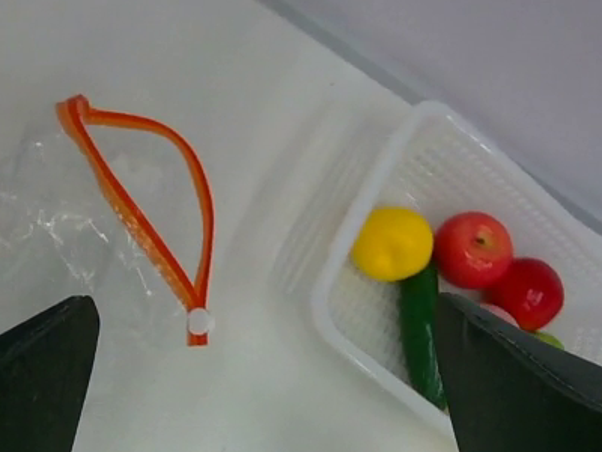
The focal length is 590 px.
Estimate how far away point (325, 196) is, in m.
0.60
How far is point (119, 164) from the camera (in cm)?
52.1
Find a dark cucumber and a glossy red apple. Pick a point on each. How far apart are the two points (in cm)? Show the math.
Dark cucumber: pixel (417, 290), depth ≈ 57.1 cm
Glossy red apple: pixel (473, 244), depth ≈ 57.4 cm
Difference across the image ≈ 7.1 cm
Depth difference = 57.4 − 57.1 = 0.3 cm
Distance = √(difference across the image² + depth difference²) = √(7.1² + 0.3²) = 7.1 cm
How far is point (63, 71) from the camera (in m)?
0.52
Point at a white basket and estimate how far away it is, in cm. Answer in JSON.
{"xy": [437, 169], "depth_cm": 60.6}
